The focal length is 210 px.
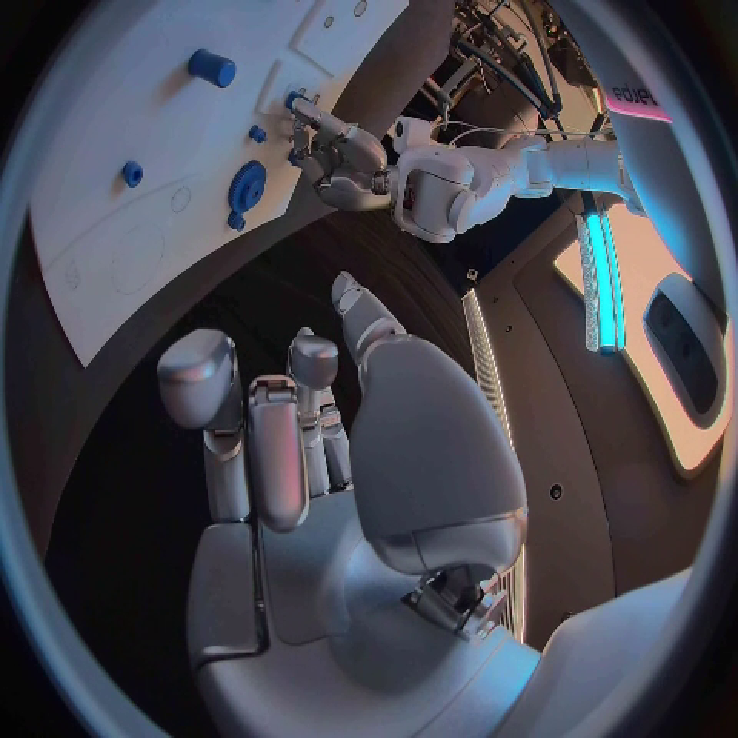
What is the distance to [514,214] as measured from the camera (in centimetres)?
198.3

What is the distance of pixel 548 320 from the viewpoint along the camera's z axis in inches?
57.53

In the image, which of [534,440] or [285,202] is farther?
[534,440]

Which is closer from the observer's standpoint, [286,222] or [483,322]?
[286,222]

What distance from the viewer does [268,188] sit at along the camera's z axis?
261 millimetres

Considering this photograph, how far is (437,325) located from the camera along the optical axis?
1.89 m

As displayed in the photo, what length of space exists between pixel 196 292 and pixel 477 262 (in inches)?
128.32

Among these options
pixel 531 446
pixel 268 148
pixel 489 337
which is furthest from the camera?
pixel 489 337

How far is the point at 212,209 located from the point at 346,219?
153.9 centimetres

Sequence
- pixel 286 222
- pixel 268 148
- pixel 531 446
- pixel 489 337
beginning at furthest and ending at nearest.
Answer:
pixel 489 337 > pixel 531 446 > pixel 286 222 > pixel 268 148

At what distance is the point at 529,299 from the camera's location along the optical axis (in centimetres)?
173.5

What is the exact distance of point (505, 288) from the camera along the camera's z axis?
6.925 feet

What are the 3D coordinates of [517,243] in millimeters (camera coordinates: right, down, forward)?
(2073, -1355, 2148)

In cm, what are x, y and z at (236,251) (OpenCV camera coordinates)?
(-22.7, -16.9, 30.7)

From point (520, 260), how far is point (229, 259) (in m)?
2.98

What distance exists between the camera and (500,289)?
216.9 cm

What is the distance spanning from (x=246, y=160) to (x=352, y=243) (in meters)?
1.34

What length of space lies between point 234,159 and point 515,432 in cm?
189.8

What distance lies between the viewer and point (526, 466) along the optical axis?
3.818ft

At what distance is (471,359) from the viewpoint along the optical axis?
2170mm

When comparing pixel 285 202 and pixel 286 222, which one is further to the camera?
pixel 286 222

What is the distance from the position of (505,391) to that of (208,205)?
2053 mm

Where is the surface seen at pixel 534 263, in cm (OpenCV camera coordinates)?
(202.0, -100.1, 184.2)
